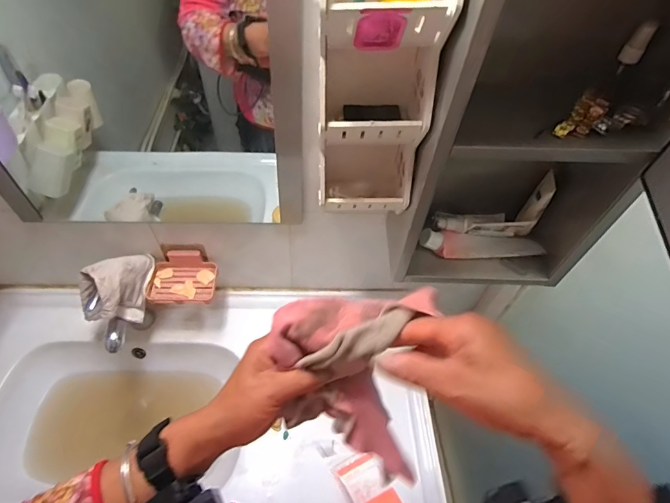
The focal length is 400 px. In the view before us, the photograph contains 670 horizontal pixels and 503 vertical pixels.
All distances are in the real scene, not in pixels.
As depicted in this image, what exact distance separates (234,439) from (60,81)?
1017 mm

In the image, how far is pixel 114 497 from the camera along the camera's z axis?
31.0 centimetres

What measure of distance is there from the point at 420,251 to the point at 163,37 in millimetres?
1675

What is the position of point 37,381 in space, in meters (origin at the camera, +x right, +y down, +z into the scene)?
(-0.568, 0.248, 0.714)

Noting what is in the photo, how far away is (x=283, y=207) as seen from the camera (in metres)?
0.658

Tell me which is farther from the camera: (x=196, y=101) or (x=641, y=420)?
(x=196, y=101)

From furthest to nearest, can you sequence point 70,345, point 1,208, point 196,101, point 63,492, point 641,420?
point 196,101
point 70,345
point 1,208
point 641,420
point 63,492

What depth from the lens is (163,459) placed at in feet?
1.053

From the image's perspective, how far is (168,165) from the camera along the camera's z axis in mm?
1092

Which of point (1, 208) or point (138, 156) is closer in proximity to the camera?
point (1, 208)

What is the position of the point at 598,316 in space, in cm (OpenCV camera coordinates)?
(37.6, 9.4, 61.7)

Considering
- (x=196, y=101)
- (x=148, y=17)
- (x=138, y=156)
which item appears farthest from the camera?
(x=196, y=101)

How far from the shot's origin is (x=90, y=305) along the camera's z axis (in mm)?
630

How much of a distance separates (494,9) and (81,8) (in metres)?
1.246

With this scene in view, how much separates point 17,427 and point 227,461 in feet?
1.306

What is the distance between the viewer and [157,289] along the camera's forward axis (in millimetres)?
742

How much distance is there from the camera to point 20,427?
0.685 m

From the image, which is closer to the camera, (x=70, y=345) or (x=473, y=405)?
(x=473, y=405)

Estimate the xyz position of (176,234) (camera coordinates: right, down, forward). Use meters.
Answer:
(-0.308, -0.033, 0.749)

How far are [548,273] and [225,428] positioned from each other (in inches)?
20.62

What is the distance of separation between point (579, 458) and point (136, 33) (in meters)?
1.746

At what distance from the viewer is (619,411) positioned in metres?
0.580

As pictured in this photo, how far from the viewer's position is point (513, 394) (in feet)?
0.842
